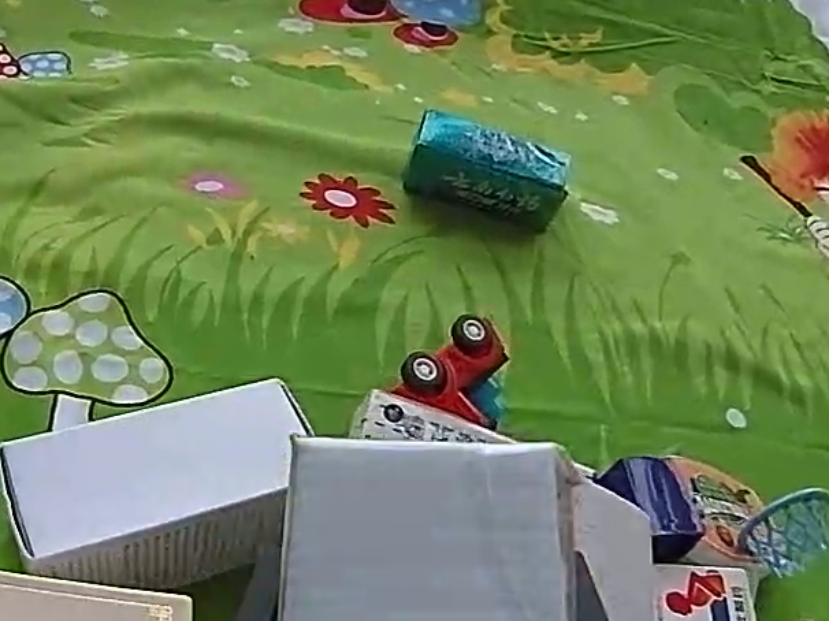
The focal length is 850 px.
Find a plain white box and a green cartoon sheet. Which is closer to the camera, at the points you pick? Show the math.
Plain white box: pixel (427, 582), depth: about 9.8 cm
Green cartoon sheet: pixel (85, 8), depth: about 40.8 cm
Comparison: 9.8 < 40.8
Closer to the camera: plain white box
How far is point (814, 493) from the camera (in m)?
0.24
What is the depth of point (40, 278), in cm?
28.5
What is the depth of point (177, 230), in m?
0.32
